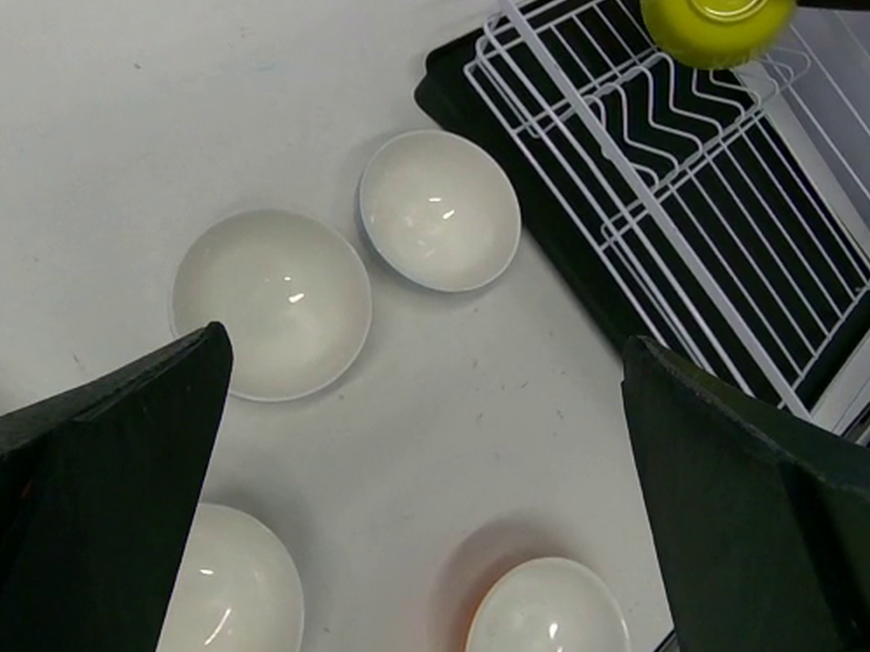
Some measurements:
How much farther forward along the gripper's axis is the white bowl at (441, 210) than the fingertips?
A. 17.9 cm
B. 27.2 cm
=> B
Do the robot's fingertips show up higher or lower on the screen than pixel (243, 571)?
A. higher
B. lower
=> A
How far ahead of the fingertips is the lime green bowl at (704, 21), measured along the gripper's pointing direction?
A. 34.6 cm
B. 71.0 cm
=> A
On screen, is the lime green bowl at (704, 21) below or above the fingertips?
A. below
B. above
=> B
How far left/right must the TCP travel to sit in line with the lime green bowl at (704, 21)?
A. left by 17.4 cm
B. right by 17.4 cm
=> B
